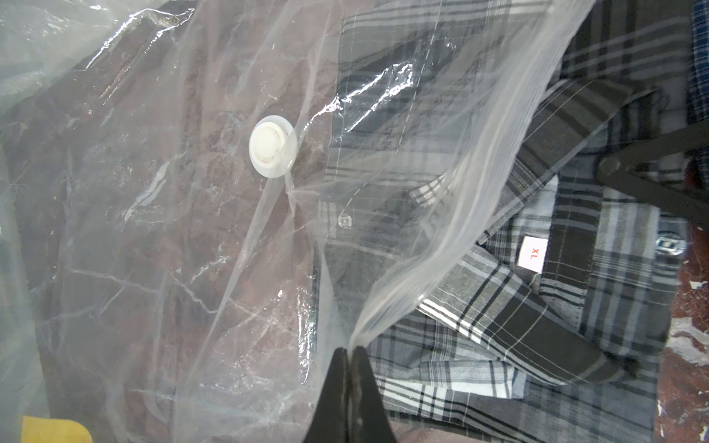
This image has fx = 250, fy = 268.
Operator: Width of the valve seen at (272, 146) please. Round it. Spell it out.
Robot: five centimetres
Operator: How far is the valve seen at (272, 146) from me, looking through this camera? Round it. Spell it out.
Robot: twenty-four centimetres
